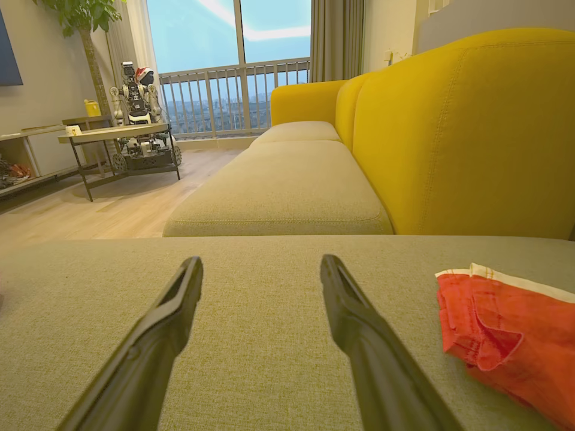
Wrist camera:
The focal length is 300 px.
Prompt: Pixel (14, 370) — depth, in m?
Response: 0.244 m

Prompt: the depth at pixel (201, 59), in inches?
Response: 130.4 in

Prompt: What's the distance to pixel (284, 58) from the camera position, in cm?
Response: 320.8 cm

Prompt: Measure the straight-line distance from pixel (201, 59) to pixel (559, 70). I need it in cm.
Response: 354.2 cm

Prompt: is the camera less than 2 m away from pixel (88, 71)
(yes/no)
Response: no

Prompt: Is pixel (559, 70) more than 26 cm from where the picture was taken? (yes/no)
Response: yes

